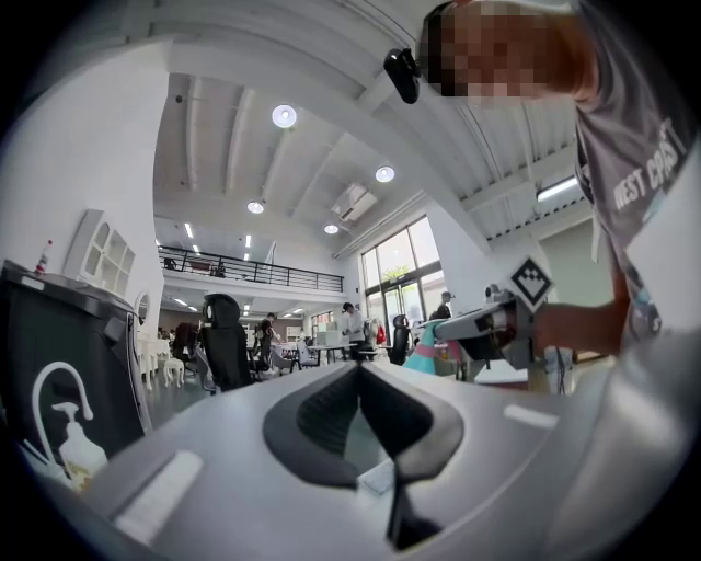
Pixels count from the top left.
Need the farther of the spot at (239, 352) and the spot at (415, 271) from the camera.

spot at (415, 271)

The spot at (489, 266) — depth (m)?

3.32

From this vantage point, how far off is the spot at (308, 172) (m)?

4.78

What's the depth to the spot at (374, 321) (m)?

5.99

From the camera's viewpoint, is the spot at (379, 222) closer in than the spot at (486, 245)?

no

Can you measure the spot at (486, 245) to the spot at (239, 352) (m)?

4.39

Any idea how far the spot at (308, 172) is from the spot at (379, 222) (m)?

2.98

